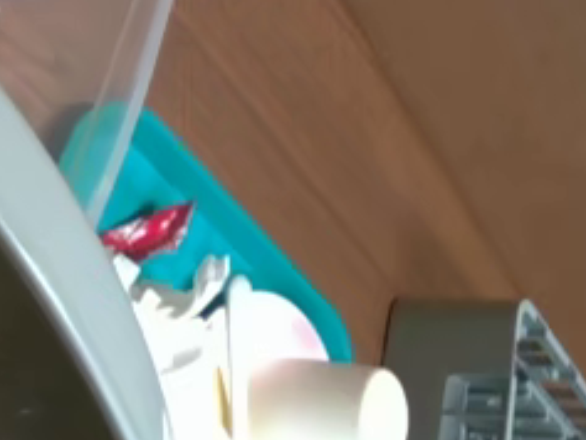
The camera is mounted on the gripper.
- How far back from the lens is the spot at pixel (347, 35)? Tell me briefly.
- In this image, the depth of the spot at pixel (347, 35) is roughly 26.5 inches.
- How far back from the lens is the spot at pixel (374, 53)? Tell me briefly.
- In this image, the depth of the spot at pixel (374, 53) is roughly 28.0 inches.
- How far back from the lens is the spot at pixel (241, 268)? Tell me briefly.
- In this image, the depth of the spot at pixel (241, 268) is roughly 19.8 inches.
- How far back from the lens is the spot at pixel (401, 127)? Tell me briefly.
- In this image, the depth of the spot at pixel (401, 127) is roughly 29.4 inches.
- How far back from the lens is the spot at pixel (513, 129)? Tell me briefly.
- In this image, the depth of the spot at pixel (513, 129) is roughly 29.7 inches.
